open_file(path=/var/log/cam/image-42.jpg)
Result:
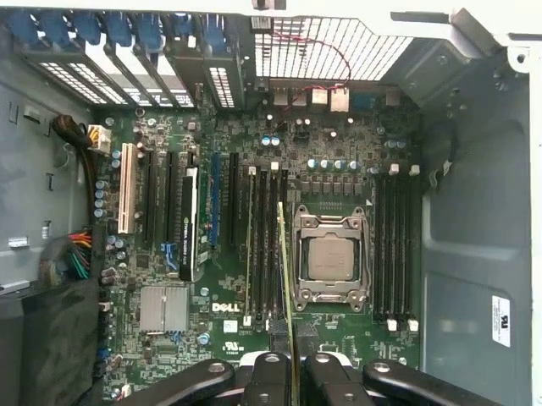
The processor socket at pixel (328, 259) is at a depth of thirty-two centimetres.
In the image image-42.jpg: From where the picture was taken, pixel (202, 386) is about ten centimetres away.
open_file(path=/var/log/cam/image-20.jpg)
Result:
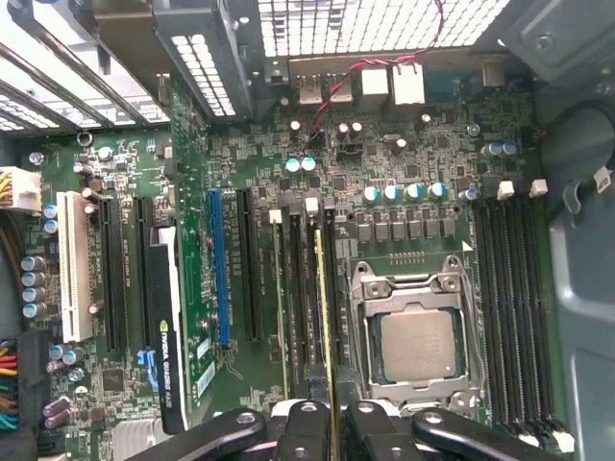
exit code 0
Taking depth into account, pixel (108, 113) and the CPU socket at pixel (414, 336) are twenty-two centimetres apart.
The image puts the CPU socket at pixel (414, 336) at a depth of twenty-two centimetres.
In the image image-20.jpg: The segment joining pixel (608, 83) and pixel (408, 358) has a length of eighteen centimetres.
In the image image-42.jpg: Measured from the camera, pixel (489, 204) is twenty-four centimetres away.
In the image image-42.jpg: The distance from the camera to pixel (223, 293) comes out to thirty-three centimetres.
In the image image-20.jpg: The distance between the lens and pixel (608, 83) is eighteen centimetres.
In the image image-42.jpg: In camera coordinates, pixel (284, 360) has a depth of twelve centimetres.
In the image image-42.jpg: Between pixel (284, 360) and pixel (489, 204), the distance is twenty-one centimetres.
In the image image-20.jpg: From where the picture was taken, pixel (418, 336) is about twenty-two centimetres away.
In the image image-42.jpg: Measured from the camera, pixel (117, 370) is thirty-two centimetres away.
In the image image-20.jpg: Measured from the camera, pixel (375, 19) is seventeen centimetres away.
